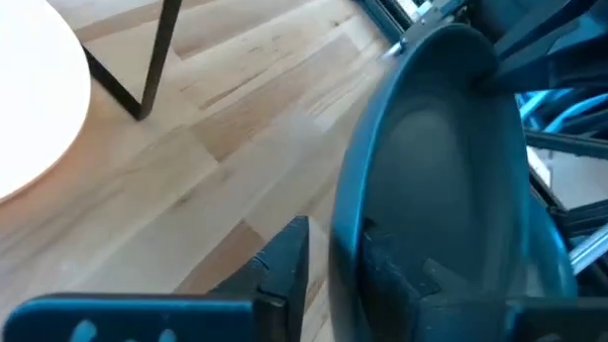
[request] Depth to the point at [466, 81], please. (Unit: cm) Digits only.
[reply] 18
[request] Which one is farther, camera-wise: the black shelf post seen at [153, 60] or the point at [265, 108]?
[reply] point at [265, 108]
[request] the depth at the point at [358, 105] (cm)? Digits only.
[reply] 41
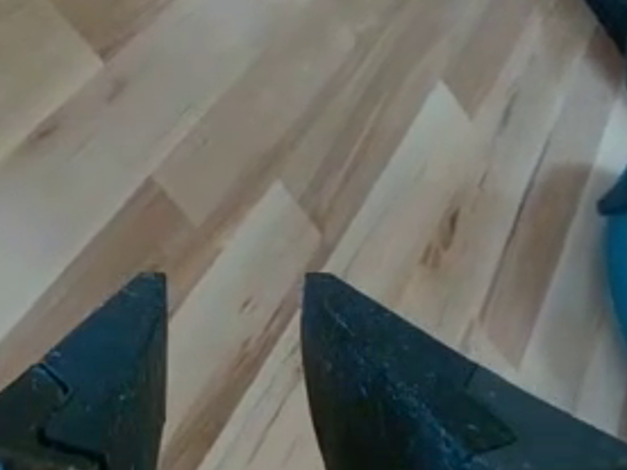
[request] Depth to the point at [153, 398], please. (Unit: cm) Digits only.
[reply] 8
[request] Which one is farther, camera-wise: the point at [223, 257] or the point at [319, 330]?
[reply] point at [223, 257]
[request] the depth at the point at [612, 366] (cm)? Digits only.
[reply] 49
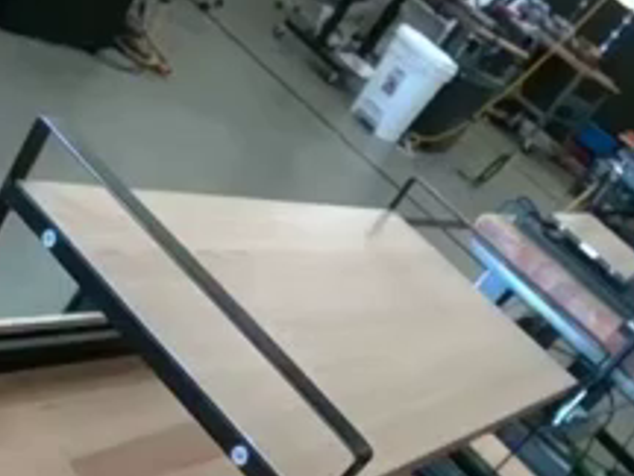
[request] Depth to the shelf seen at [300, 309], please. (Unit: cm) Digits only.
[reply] 49
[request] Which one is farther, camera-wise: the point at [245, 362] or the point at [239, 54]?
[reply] point at [239, 54]
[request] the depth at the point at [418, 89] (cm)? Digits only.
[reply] 461
